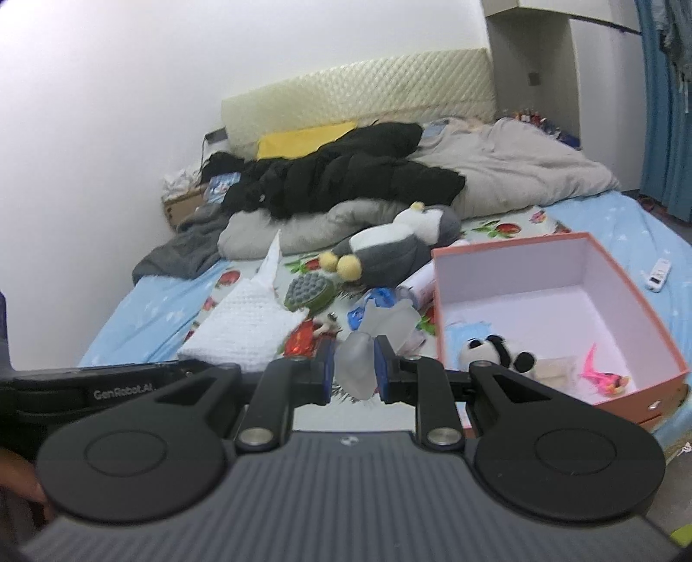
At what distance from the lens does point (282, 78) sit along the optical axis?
184.4 centimetres

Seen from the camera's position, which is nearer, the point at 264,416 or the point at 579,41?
the point at 264,416

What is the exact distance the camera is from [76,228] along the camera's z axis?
1151 millimetres

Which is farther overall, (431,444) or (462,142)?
(462,142)

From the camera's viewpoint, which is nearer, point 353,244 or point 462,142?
point 353,244

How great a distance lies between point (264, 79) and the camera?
184.5cm

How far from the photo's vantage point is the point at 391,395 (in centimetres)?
10.2

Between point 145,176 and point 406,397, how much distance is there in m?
2.097

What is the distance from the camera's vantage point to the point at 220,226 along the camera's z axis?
3.647ft

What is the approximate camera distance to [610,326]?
399 mm

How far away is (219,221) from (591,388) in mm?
1209

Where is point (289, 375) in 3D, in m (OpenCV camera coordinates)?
(-0.019, 0.034, 0.096)

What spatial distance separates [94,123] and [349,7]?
1.708m

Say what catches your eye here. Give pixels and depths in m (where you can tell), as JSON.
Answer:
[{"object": "bed", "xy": [164, 302], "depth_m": 0.813}, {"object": "blue packet", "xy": [465, 335]}, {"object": "panda toy", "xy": [497, 350], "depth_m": 0.387}]

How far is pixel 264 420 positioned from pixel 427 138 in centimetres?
127.7

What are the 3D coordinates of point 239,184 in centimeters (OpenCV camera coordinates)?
(-44.3, -33.6, 119.9)

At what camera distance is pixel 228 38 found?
1666 millimetres

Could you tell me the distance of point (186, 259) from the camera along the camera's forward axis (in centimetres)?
94.6
